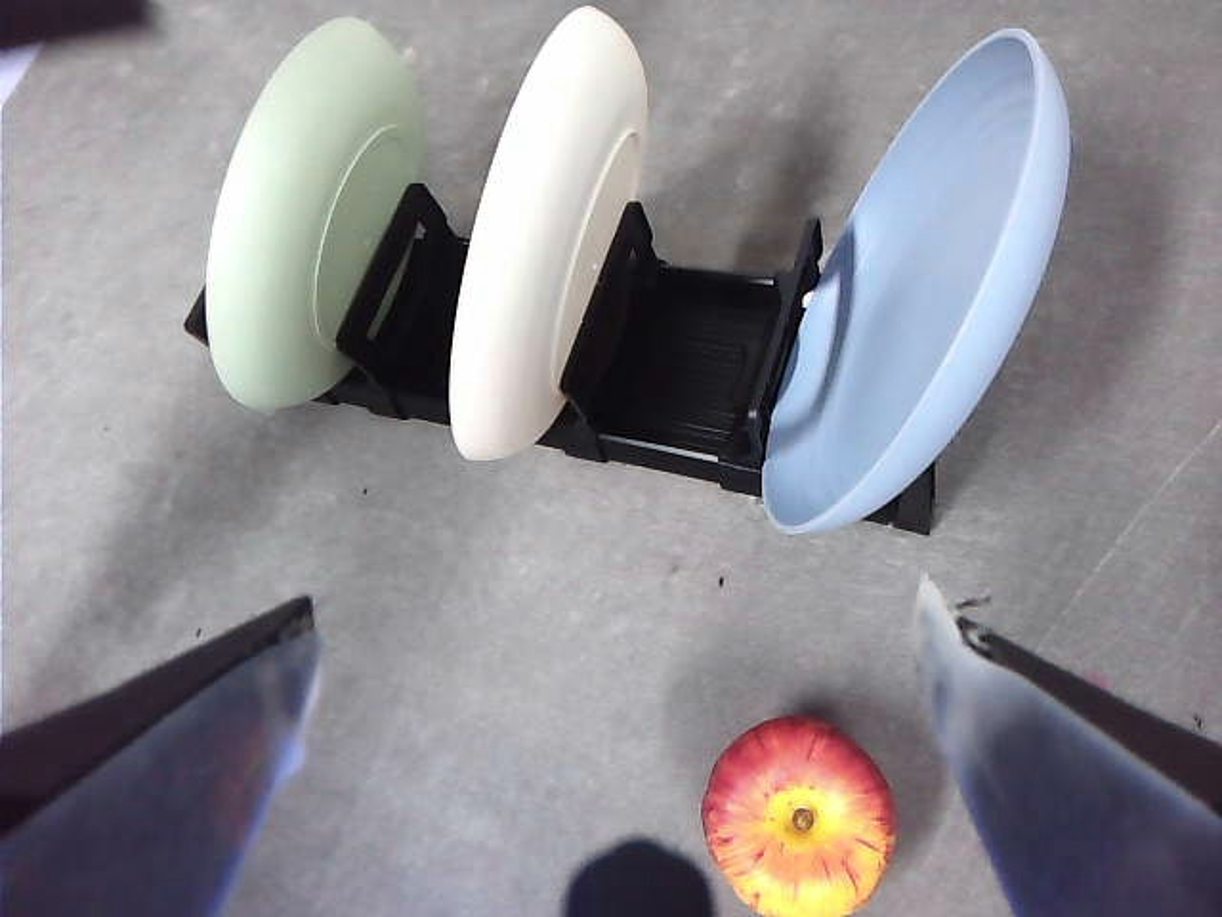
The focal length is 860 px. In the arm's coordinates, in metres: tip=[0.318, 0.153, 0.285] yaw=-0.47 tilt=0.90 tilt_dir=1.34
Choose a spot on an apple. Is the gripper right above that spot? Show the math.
Apple: pixel (799, 820)
Spot straight below the gripper: (780, 792)
Offset right in the image ≈ 0.005 m
Offset up in the image ≈ -0.010 m
Image right, in the arm's axes = (cos(yaw), sin(yaw)) = (cos(-0.47), sin(-0.47)) = (0.892, -0.453)
Image up, in the arm's axes = (-sin(yaw), cos(yaw)) = (0.453, 0.892)
Move = offset right × image right + offset up × image up = 0.005 × (0.892, -0.453) + (-0.010) × (0.453, 0.892) = (0.000, -0.011) m
Target = tip + move = (0.318, 0.153) + (0.000, -0.011) = (0.318, 0.142) m
Distance to move = √(0.000² + (-0.011)²) = 0.011 m
Lined up (within 0.02 m)? 0.011 < 0.02, so yes
